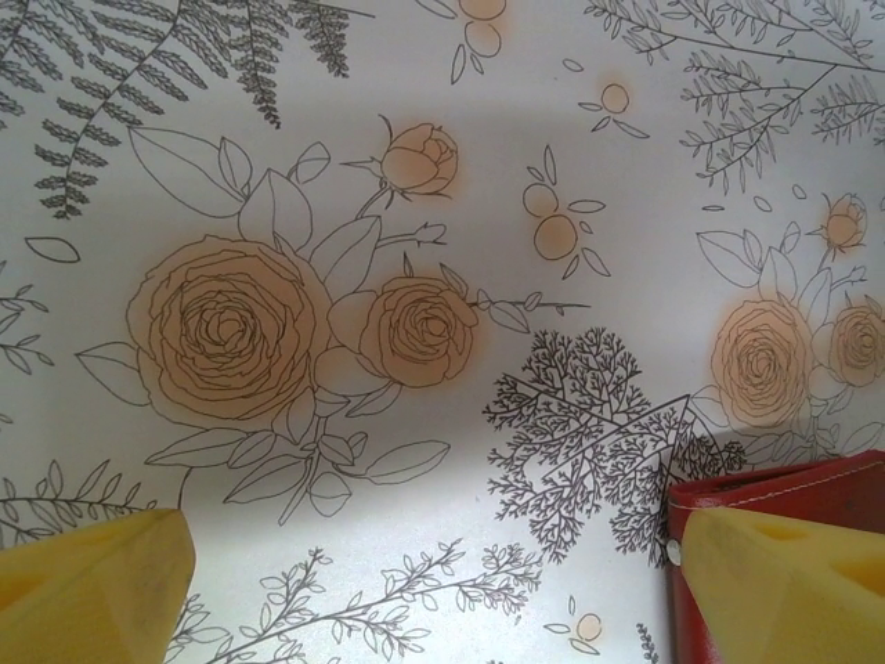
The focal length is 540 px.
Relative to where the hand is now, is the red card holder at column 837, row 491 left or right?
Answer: Right
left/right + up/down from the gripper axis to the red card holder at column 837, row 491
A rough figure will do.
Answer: 0.10 m to the right and 0.03 m down
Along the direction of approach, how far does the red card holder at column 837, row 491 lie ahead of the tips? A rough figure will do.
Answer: 0.04 m
